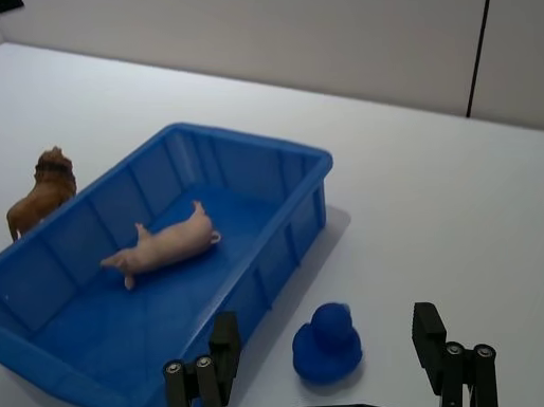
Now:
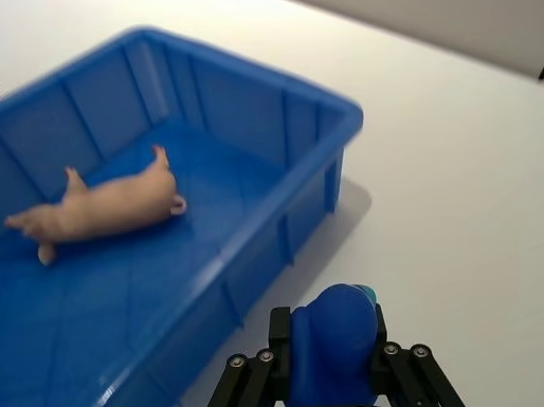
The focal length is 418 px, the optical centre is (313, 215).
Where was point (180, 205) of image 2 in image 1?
[217, 237]
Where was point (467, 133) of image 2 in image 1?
[415, 163]
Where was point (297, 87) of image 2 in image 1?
[286, 146]
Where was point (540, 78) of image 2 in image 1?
[467, 116]
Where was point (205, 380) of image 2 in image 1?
[251, 345]
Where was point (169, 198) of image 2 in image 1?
[209, 233]
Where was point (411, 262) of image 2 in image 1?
[382, 254]
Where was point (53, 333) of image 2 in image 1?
[143, 331]
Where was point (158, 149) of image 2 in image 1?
[195, 203]
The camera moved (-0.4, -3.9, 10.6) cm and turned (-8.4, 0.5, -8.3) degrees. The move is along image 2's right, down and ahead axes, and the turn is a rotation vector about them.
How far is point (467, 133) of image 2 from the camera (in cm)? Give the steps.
In image 1: (415, 163)
Lens distortion: small
With the camera's turn undone = (415, 163) rotated by (8.4, -0.5, 8.3) degrees = (425, 115)
Parallax in x = 425 − 467 = -42 px
Pixels from centre = 425 − 313 = 112 px
Depth = (focal length × move right − pixels from centre × move ahead) / parallax = (418 × (-0.4) − 112 × 10.6) / (-42) = (-167.2 − 1187.2) / (-42) = -1354.4 / (-42) = 32.2 cm
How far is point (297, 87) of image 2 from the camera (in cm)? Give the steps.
In image 1: (286, 146)
Lens distortion: small
With the camera's turn undone = (286, 146) rotated by (8.4, -0.5, 8.3) degrees = (296, 78)
Parallax in y = 78 − 87 = -9 px, too small to triangulate
Estimated depth ≈ 23.9 cm
